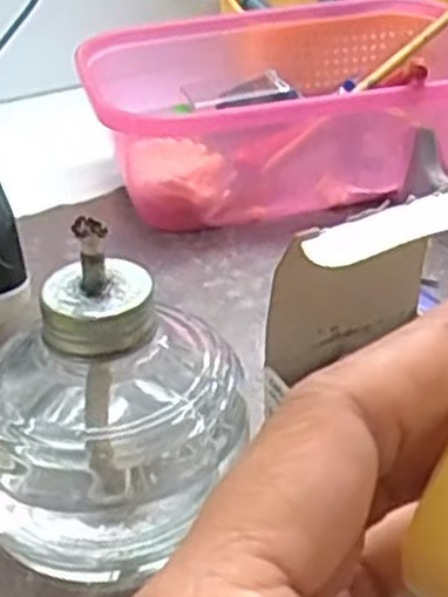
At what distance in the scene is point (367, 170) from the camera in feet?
1.379

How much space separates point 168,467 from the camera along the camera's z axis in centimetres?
25.6

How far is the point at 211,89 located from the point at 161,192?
0.095 m

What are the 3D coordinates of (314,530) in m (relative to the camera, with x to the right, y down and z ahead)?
(0.011, 0.028, 0.114)

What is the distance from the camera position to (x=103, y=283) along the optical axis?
0.758ft

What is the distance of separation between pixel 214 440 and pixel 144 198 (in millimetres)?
159

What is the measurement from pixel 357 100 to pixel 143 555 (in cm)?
20.3

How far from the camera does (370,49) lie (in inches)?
18.63

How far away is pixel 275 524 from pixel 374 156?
1.101 ft

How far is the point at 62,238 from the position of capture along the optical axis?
398mm

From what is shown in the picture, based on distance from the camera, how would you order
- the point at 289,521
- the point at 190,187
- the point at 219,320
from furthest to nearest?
the point at 190,187, the point at 219,320, the point at 289,521

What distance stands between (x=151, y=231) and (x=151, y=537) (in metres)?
0.176

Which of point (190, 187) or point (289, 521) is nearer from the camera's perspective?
point (289, 521)

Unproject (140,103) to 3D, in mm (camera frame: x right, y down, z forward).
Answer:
(-41, -96, 434)

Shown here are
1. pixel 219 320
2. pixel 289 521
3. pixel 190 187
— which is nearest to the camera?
pixel 289 521

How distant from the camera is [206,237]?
39.3 cm

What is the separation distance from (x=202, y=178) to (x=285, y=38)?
0.125m

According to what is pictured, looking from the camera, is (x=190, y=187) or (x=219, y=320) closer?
(x=219, y=320)

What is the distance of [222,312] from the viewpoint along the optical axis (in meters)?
0.345

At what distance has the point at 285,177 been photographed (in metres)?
0.418

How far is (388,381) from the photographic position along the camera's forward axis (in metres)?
0.125

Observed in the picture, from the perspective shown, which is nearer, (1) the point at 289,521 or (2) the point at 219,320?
(1) the point at 289,521

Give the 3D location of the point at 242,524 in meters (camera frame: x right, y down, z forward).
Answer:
(0.002, 0.027, 0.112)
